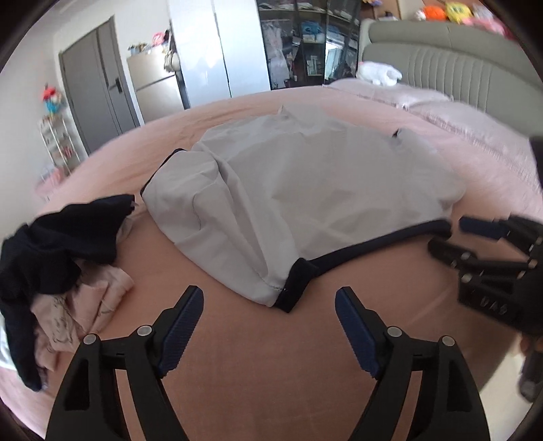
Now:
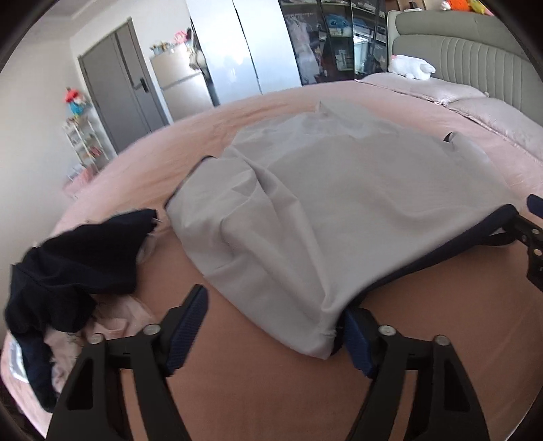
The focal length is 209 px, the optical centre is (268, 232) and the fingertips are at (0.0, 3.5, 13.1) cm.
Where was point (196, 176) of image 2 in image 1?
[169, 164]
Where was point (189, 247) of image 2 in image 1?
[162, 221]
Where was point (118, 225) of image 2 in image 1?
[103, 204]
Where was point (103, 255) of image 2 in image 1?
[89, 231]
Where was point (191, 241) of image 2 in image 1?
[165, 216]
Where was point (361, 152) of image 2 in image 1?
[308, 146]
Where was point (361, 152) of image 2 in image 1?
[309, 146]
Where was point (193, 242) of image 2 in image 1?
[165, 217]
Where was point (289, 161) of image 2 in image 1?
[246, 155]
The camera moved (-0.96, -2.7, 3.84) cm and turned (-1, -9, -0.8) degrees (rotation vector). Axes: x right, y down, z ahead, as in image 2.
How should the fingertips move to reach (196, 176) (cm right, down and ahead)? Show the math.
In image 1: (169, 164)
Lens distortion: too large to triangulate
Estimated depth: about 20.8 cm
Right of the camera: about -7.7 cm
Down from the camera: about -5.9 cm
From the fingertips = (right, down, depth) - fingertips = (-7.7, -5.9, 20.8) - (0.0, 3.5, 13.1) = (-7.7, -9.4, 7.7) cm
Would the fingertips close on that exact spot? no
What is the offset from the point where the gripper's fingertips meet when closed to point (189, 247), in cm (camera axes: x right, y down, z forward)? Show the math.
In image 1: (162, 221)
Lens distortion: small
Without the rotation = (162, 221) rotated by (1, 9, 0.8) degrees = (201, 217)
Disparity in y = 217 - 247 = -30 px
Pixels from centre = 217 - 232 = -15 px
Depth = (focal length * move down - pixels from centre * move ahead) / disparity = (209 * (-2.7) - (-15) * 3.84) / (-30) = (-564.3 - (-57.6)) / (-30) = -506.7 / (-30) = 16.9 cm
Right of the camera: about -6.8 cm
Down from the camera: about 1.3 cm
From the fingertips = (right, down, depth) - fingertips = (-6.8, 1.3, 16.9) - (0.0, 3.5, 13.1) = (-6.8, -2.2, 3.8) cm
Would the fingertips close on that exact spot? no
